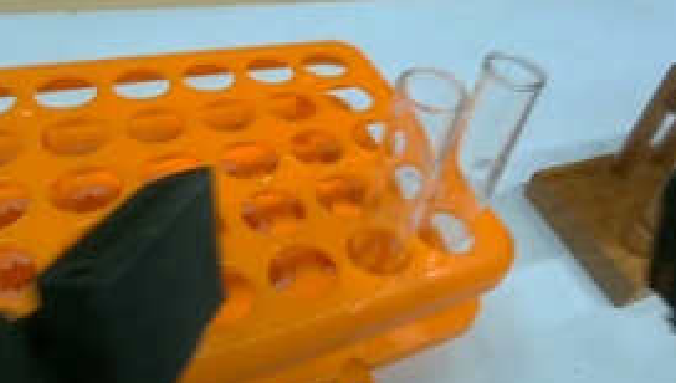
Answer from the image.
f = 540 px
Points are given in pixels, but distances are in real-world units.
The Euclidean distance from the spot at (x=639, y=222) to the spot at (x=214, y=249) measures 18.0 centimeters.
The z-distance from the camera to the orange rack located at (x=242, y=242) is 14.6 centimeters.
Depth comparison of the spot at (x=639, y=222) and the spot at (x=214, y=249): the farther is the spot at (x=639, y=222).
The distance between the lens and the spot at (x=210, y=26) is 30.8 centimeters.
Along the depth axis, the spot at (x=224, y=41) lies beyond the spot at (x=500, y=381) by 11.9 centimeters.
